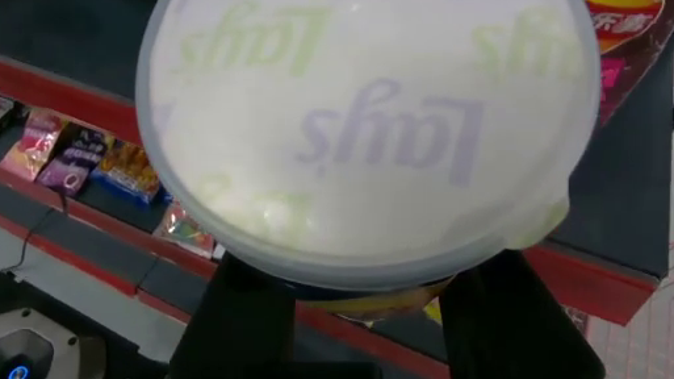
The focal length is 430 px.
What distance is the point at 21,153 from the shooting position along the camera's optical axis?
0.928 meters

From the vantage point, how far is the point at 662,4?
0.174 metres

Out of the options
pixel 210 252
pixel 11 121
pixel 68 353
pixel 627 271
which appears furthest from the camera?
pixel 11 121

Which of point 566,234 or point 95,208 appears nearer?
point 566,234

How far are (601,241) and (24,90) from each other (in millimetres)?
569

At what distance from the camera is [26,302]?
414 mm

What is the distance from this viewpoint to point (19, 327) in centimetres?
39.1

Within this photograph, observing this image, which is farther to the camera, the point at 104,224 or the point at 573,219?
the point at 104,224

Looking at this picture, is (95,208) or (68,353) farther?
(95,208)

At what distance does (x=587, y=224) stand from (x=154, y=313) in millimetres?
1178

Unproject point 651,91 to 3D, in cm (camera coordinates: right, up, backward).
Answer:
(26.3, 8.2, -36.4)

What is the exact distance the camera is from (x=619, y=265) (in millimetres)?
285

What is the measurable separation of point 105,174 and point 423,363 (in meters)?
0.694

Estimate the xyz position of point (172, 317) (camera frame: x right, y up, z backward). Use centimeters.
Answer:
(-45.4, -35.5, -119.2)

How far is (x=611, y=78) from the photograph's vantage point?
0.211 metres

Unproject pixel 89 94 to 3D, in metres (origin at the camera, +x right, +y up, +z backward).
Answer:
(-0.247, 0.095, -0.422)

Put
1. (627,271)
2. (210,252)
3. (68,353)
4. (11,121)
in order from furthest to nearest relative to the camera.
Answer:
(11,121), (210,252), (68,353), (627,271)

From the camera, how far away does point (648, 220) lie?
0.300 m

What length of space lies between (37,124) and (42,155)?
0.287 feet

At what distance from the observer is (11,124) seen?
98.1 centimetres

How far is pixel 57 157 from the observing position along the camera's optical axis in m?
0.917

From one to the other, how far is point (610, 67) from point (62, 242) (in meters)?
1.449

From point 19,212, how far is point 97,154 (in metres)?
0.677
